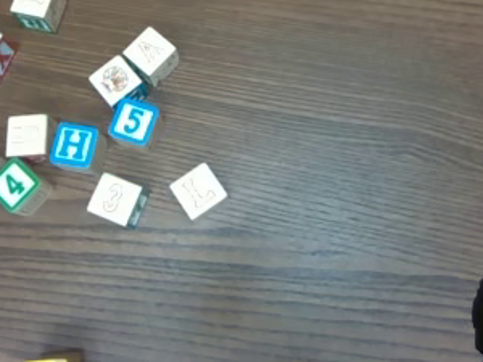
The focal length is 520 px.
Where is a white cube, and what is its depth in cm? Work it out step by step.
Pixel: (200, 193)
Edges: (181, 202), (216, 179)
Size in the image = √((216 − 181)² + (202 − 179)²) = 42 px
Physical size ≈ 2.9 cm
Distance from the camera = focal length × physical size / size in the image = 520 × 2.9 / 42 = 35.9 cm
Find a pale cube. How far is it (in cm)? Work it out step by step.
Pixel: (121, 197)
Edges: (95, 191), (141, 210)
Size in the image = √((141 − 95)² + (210 − 191)²) = 50 px
Physical size ≈ 3.5 cm
Distance from the camera = focal length × physical size / size in the image = 520 × 3.5 / 50 = 36.4 cm
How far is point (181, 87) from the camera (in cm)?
42.2
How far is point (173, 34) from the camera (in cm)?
43.8
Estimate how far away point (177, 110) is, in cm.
41.6
